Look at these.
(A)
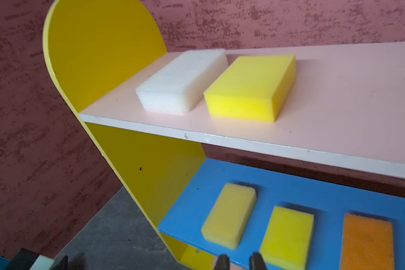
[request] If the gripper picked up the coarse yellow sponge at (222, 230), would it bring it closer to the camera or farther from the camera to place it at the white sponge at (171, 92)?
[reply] Closer
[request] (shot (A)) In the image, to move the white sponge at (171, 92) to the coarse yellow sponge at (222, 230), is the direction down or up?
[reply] Down
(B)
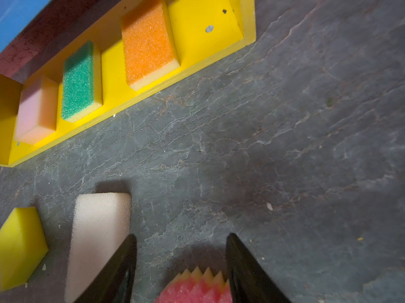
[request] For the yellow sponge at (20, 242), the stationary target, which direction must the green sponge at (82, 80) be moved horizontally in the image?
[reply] Left
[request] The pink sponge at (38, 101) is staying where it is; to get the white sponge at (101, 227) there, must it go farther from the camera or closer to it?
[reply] Farther
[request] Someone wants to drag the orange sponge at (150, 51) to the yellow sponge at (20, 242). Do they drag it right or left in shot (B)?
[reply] Left
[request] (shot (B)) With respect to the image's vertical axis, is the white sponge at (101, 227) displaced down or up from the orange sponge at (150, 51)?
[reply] Down
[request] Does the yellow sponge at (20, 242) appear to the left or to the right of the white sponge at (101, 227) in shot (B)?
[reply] Left
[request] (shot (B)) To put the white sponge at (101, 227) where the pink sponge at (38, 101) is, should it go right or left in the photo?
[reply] Left
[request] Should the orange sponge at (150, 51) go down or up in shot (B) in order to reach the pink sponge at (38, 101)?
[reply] Down
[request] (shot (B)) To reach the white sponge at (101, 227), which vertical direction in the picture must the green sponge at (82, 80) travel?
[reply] Down
